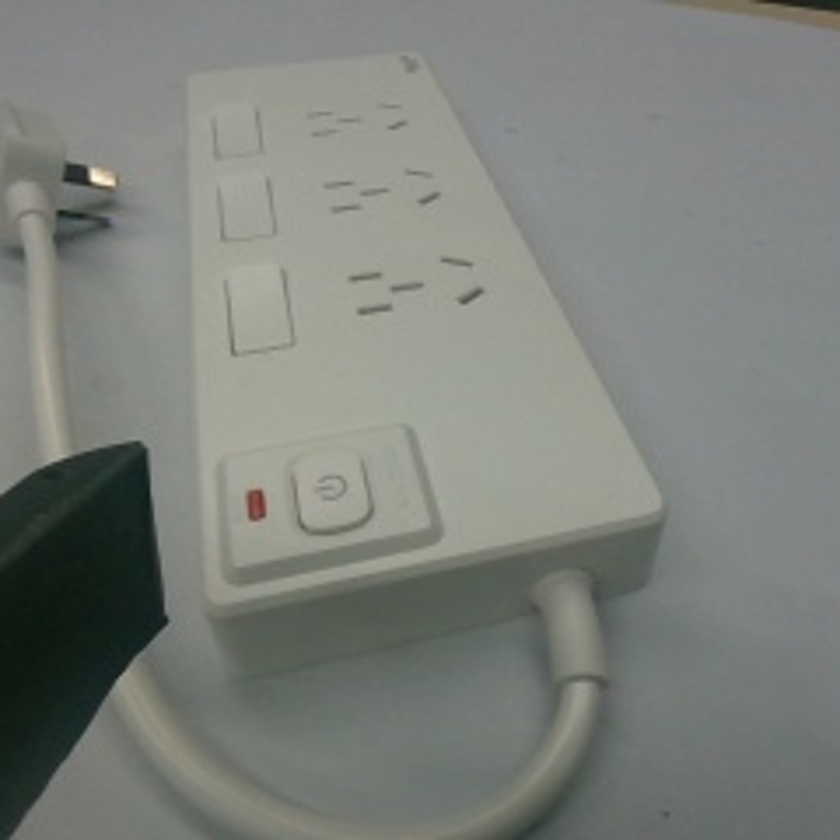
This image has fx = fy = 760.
**Question:** Would moving the white power strip rightward in the camera view bring it horizontally closer to the plug?
**Answer:** No.

**Question:** Is it a mistake to try to cover the power button at <334, 498> with a cloth cut exactly to the outline of the white power strip?
**Answer:** No.

**Question:** If the left arm grips the white power strip across its width and the right arm grips the power button at <334, 498> the same way, which arm's gripper is open narrower, left arm or right arm?
**Answer:** Right arm.

**Question:** Would someone who claims the plug lies right of the image centre be mistaken?
**Answer:** Yes.

**Question:** If objects in the photo were listed from top to bottom, which of the power button at <334, 498> or the plug would come later?
**Answer:** The power button.

